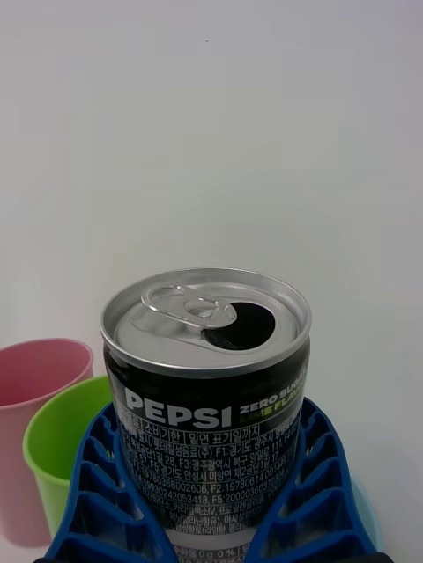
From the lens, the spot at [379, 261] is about 34.4 cm away.
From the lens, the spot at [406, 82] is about 32.0 cm away.
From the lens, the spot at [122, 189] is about 47.9 cm away.
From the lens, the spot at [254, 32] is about 37.4 cm away.
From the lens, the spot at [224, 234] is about 41.4 cm away.
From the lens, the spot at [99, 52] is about 45.6 cm away.
